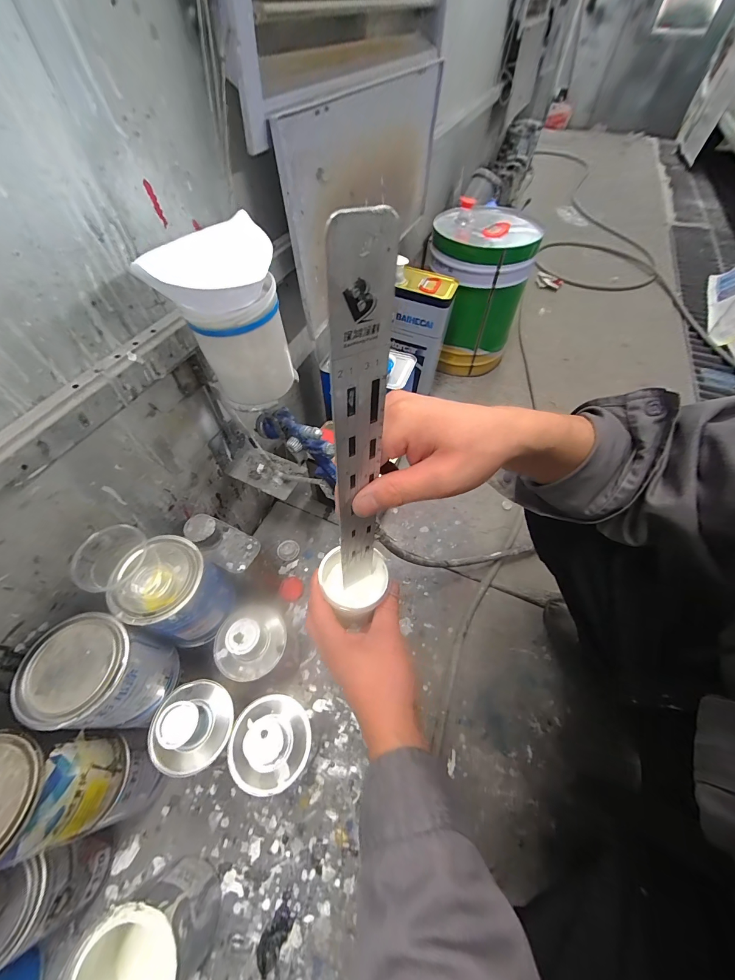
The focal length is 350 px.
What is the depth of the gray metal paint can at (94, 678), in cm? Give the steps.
Edges: (16, 671), (179, 671)
Real size ~ 19.3 cm
Apparent size = 179 - 16 = 163 px
Distance = focal length * real size / apparent size = 350 * 19.3 / 163 = 41.4 cm
